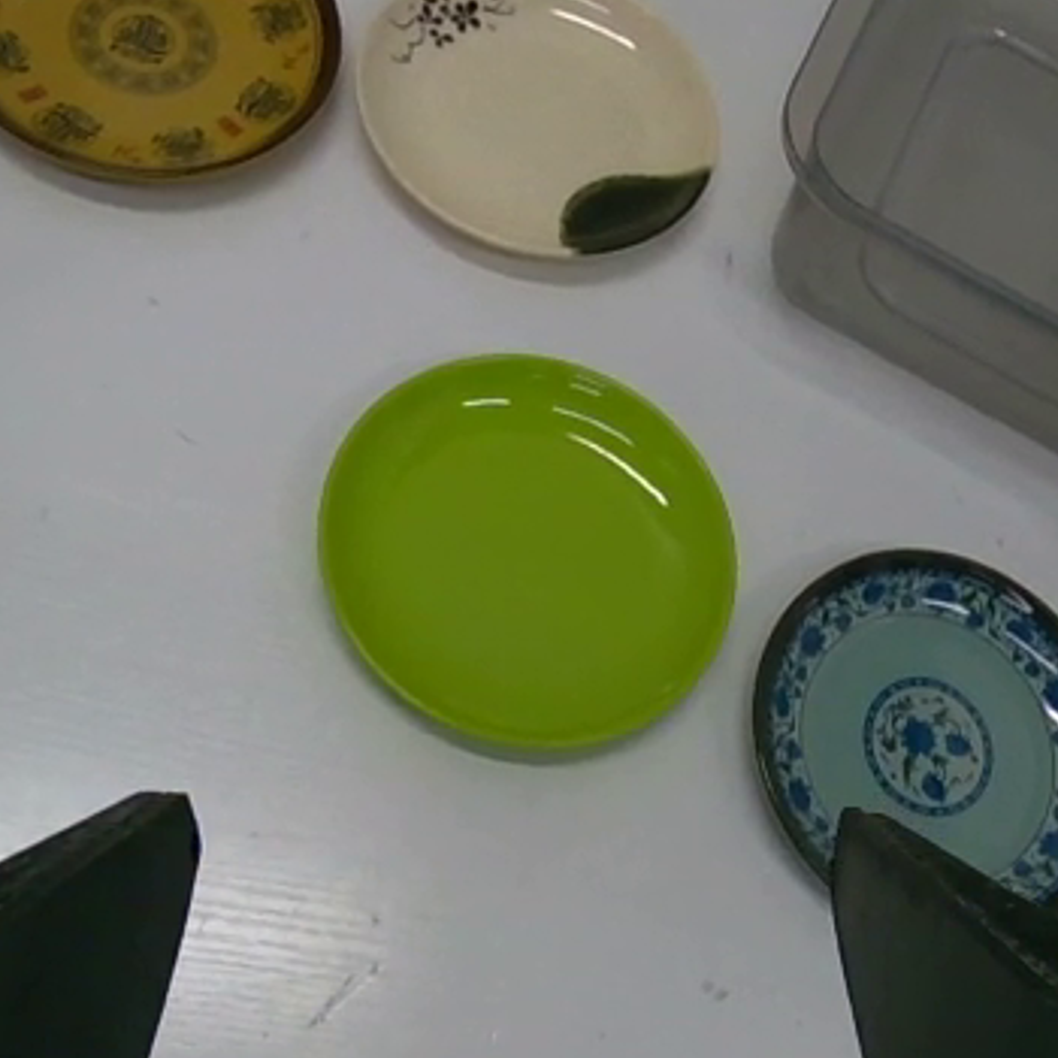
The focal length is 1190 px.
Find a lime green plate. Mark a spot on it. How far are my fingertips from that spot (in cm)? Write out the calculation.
Where the fingertips would meet: at (504, 830), depth: about 14.9 cm
Lime green plate: at (524, 521), depth: about 43.5 cm
Ahead = object depth - fingertip depth = 43.5 - 14.9 = 28.6 cm
Right of the fingertips: about -0.4 cm
Down from the fingertips: about -8.1 cm
Straight-line distance = sqrt(ahead^2 + right^2 + down^2) = sqrt(28.6^2 + (-0.4)^2 + (-8.1)^2) = 29.7 cm
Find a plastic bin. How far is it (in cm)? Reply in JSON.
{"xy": [993, 113], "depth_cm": 55.4}
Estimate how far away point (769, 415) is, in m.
0.47
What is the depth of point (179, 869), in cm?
14.7
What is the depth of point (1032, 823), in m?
0.45
